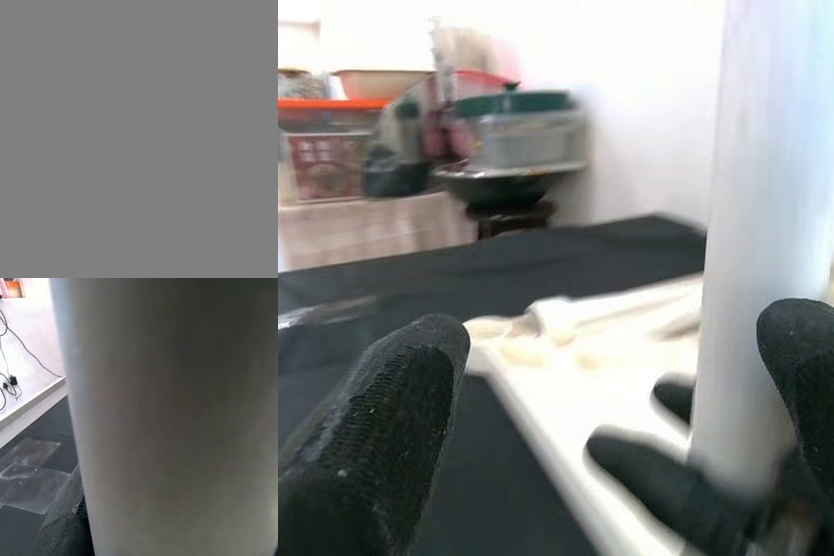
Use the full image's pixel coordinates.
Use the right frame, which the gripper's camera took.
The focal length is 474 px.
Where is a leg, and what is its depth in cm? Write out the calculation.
Location: (779, 222)
Edges: (708, 234), (832, 244)
Apparent size = √((832 − 708)² + (244 − 234)²) = 124 px
Actual size ≈ 3.1 cm
Depth = focal length × actual size ÷ apparent size = 474 × 3.1 ÷ 124 = 11.9 cm
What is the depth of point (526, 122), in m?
0.962
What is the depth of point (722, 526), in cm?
13.4
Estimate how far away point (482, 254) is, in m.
0.857
